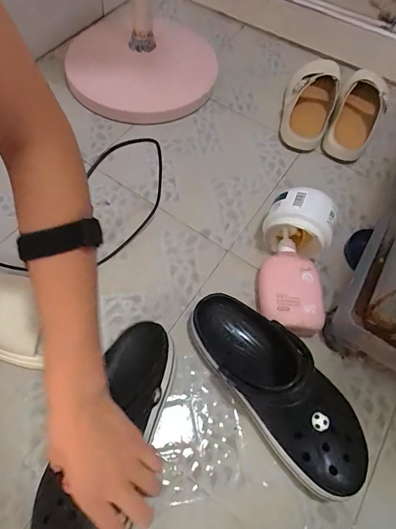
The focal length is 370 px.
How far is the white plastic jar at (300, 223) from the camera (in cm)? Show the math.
Endpoints: (262, 222), (335, 222)
Real span ≈ 11.2 cm
Apparent span = 335 - 262 = 73 px
Distance from the camera = focal length * real span / apparent span = 370 * 11.2 / 73 = 56.8 cm
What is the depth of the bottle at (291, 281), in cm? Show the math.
Endpoints: (290, 240), (291, 331)
Real span ≈ 13.6 cm
Apparent span = sqrt((291 - 290)^2 + (331 - 240)^2) = 91 px
Distance from the camera = focal length * real span / apparent span = 370 * 13.6 / 91 = 55.3 cm
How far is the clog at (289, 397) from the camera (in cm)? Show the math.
Endpoints: (208, 295), (359, 491)
Real span ≈ 31.0 cm
Apparent span = sqrt((359 - 208)^2 + (491 - 295)^2) = 247 px
Distance from the camera = focal length * real span / apparent span = 370 * 31.0 / 247 = 46.4 cm
